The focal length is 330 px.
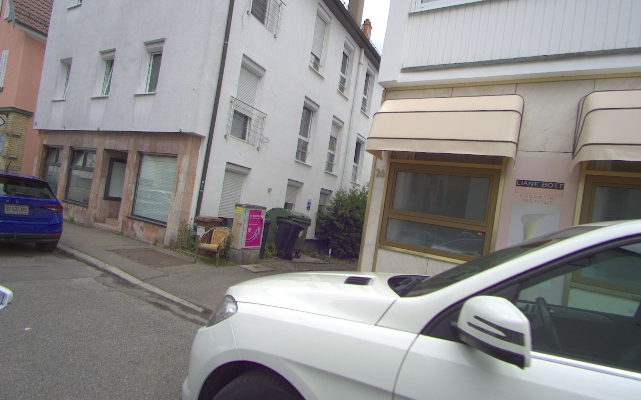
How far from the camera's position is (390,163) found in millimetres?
5309

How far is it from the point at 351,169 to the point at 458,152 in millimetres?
11359

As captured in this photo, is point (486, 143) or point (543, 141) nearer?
point (486, 143)

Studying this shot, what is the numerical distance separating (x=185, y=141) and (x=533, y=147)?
7.27 metres

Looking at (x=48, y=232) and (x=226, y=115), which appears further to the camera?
(x=226, y=115)

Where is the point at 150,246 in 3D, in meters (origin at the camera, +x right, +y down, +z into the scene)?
(-4.31, 0.90, 8.28)

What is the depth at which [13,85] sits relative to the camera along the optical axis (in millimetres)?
14205

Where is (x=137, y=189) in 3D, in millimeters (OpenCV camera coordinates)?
(-5143, -512, 9163)

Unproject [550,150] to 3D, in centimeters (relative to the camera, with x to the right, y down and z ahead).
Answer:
(295, -73, 426)

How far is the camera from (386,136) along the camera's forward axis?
4.51 meters

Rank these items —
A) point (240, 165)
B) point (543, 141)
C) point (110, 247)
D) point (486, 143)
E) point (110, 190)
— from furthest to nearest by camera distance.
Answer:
point (110, 190) → point (240, 165) → point (110, 247) → point (543, 141) → point (486, 143)

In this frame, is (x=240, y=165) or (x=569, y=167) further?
(x=240, y=165)

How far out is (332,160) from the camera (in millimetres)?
14683

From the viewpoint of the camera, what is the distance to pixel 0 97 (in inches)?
584

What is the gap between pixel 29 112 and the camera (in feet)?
47.3

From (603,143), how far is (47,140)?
1565 cm

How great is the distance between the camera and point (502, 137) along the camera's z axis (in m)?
3.82

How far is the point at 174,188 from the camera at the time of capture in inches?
321

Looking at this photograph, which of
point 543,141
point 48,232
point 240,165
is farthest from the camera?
point 240,165

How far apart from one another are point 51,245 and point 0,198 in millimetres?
1526

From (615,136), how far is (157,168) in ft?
30.3

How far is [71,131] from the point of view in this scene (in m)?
11.1

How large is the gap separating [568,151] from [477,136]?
127cm
